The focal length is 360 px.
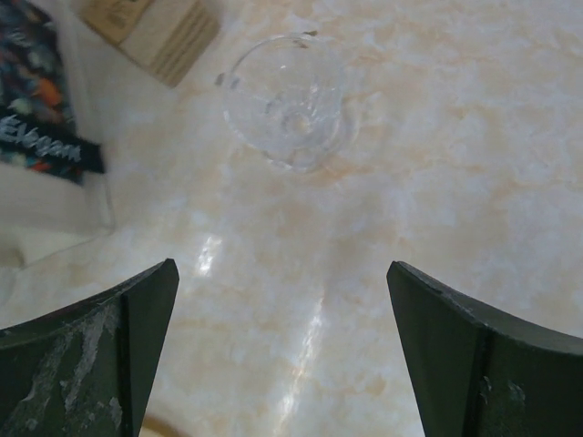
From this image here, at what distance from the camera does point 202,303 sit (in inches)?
14.67

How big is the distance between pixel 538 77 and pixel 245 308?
0.355 metres

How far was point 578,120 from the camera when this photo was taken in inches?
12.35

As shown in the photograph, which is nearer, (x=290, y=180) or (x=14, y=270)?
(x=290, y=180)

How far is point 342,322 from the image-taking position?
336 millimetres

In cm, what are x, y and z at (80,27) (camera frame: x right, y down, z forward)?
(-28.1, -25.9, 47.1)

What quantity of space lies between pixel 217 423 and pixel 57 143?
0.325m

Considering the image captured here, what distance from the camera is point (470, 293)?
0.314 metres

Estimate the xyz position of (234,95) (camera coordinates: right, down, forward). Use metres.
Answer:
(-0.064, -0.142, 0.401)

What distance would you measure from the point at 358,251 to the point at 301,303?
75mm

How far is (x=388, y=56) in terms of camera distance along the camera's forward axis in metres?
0.365

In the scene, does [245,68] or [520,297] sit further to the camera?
[245,68]

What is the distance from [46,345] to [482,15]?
431mm

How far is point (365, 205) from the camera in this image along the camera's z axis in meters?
0.348

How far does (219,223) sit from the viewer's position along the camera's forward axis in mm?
382

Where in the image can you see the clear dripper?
(290, 96)

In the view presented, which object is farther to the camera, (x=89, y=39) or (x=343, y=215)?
(x=89, y=39)

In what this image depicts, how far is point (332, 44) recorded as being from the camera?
38.2cm
